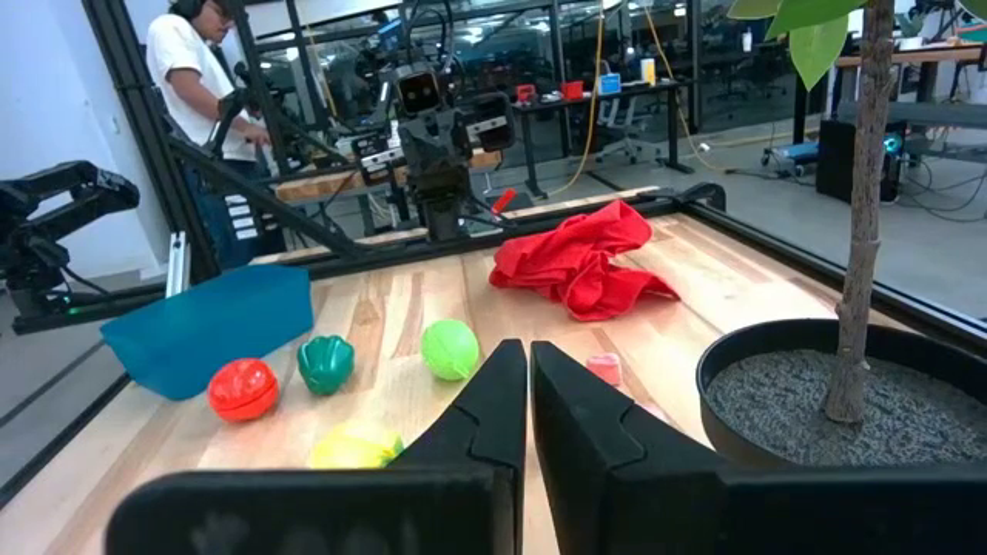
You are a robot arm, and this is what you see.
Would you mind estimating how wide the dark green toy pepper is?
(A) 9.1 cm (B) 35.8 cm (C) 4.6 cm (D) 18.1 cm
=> (C)
